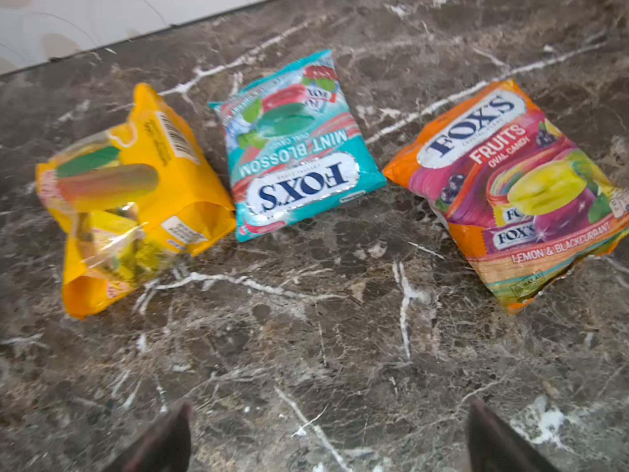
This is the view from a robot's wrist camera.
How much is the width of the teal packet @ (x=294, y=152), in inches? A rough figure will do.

5 in.

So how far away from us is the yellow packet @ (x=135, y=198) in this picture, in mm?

227 mm.

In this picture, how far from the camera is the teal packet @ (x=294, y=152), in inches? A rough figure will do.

10 in.

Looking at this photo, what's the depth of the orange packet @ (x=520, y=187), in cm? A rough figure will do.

20 cm.

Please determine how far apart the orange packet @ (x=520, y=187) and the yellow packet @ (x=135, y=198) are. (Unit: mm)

282 mm.

